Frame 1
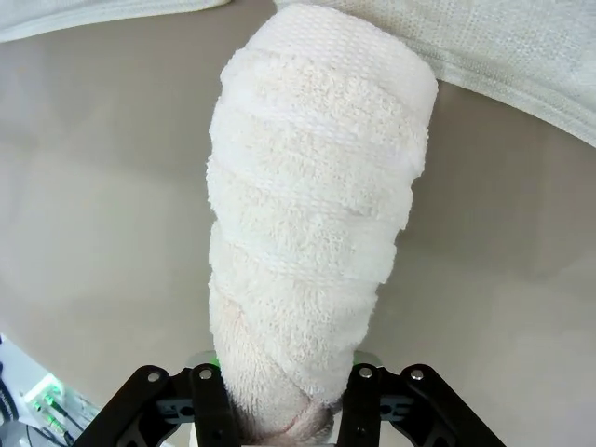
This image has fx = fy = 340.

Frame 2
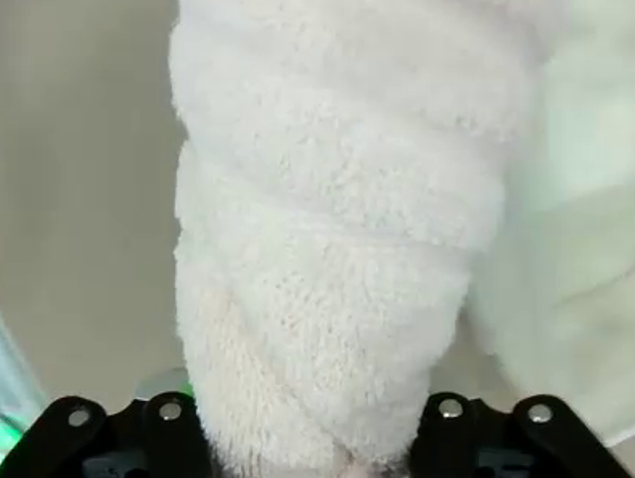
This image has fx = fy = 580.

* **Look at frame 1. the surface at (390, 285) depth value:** 17.1 cm.
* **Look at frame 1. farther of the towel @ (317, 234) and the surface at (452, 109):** The surface at (452, 109).
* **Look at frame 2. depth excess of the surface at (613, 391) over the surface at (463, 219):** 21.5 cm.
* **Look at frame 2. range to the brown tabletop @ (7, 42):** 30.3 cm.
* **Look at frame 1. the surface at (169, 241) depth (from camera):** 19.5 cm.
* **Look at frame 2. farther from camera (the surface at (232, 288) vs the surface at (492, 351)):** The surface at (492, 351).
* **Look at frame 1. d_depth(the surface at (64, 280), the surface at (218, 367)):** 13.5 cm.
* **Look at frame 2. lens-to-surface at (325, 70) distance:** 8.0 cm.
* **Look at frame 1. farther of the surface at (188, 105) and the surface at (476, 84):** The surface at (188, 105).
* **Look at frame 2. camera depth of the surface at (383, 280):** 8.7 cm.
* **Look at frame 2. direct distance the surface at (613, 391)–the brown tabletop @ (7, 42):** 41.3 cm.
